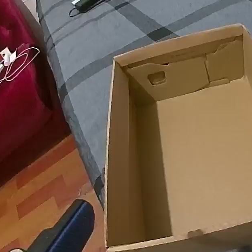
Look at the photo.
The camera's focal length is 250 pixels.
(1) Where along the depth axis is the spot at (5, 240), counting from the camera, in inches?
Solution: 45.7
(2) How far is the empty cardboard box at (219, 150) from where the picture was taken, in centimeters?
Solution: 34.5
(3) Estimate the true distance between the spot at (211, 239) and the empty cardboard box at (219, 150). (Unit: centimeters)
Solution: 17.9
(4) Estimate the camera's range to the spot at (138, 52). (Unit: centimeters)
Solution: 38.5
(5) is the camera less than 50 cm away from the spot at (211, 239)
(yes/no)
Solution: Yes
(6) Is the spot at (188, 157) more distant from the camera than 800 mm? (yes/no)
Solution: No
